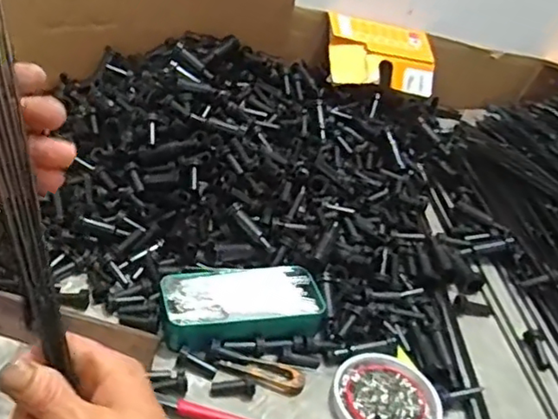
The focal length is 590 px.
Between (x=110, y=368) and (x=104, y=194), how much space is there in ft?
1.23

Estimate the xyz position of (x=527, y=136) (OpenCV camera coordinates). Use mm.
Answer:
(348, -105, 931)

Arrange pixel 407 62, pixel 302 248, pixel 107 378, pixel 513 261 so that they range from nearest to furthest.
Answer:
pixel 107 378
pixel 302 248
pixel 513 261
pixel 407 62

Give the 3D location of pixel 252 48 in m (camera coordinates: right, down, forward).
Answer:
(-0.043, -0.240, 0.891)

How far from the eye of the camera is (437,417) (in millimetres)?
547

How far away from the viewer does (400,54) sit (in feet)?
3.04

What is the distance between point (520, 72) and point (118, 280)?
81.3 centimetres

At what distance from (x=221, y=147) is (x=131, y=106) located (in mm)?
124

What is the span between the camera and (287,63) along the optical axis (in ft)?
2.94

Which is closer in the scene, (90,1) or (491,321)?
(491,321)

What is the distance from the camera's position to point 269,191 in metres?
0.66

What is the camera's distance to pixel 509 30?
107.7 centimetres

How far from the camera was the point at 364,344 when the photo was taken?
590 mm

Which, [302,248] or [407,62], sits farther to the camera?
[407,62]

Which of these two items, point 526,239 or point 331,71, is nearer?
point 526,239

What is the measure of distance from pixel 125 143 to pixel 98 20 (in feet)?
0.85

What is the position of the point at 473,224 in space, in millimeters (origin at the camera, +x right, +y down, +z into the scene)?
(235, 19, 791)

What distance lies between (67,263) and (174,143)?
18.2cm

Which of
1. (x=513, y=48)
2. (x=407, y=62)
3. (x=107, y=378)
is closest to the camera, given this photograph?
(x=107, y=378)

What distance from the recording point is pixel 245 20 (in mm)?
857

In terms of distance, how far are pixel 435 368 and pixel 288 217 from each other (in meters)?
0.20

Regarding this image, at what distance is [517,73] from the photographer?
3.595 feet

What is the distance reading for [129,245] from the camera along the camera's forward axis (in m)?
0.62
